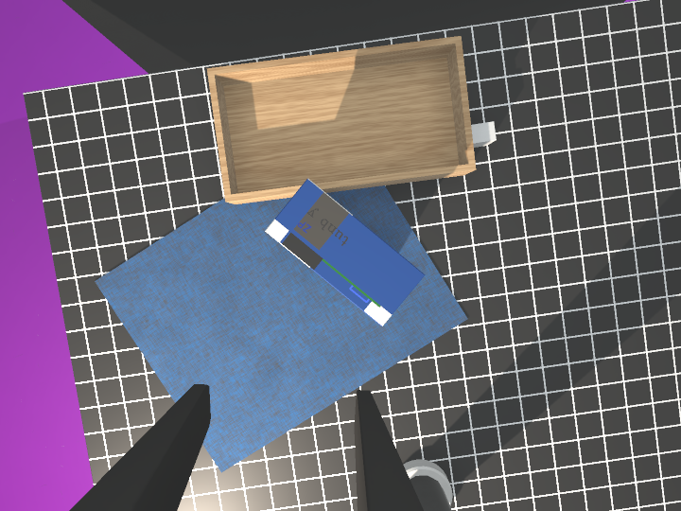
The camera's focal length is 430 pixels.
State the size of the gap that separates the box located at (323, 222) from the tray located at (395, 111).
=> ~0.7 cm
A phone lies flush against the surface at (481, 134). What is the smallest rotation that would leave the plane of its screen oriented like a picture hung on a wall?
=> ~90 degrees
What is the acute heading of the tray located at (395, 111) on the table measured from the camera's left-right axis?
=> ~7 degrees
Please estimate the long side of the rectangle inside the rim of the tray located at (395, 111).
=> ~32.0 cm
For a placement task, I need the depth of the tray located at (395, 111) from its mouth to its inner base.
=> ~4.5 cm
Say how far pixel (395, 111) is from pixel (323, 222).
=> ~29.3 cm
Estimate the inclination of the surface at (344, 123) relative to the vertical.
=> ~90 degrees
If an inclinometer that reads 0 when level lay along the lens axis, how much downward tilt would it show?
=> ~87 degrees
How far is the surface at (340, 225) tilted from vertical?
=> ~90 degrees
